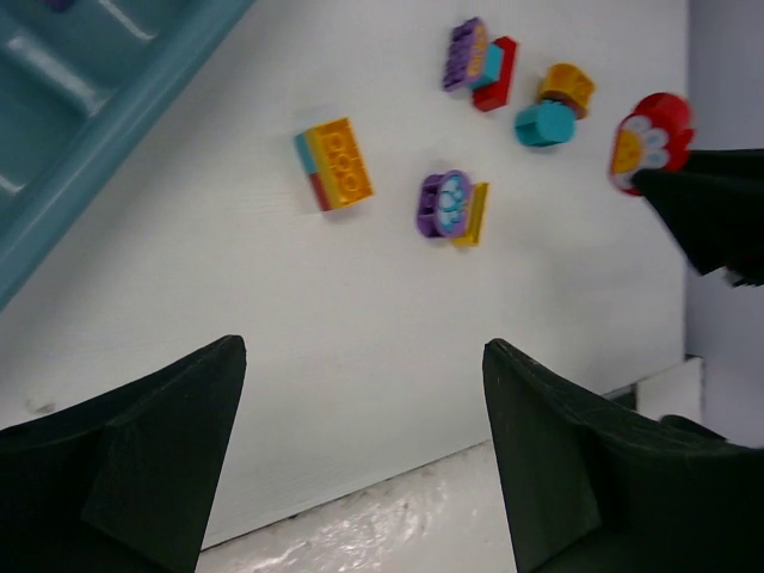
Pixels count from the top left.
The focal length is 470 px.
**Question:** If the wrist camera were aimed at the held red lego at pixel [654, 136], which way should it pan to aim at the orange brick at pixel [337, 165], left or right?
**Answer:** left

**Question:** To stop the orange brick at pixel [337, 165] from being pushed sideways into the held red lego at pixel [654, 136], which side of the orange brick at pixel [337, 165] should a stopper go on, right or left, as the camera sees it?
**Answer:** right

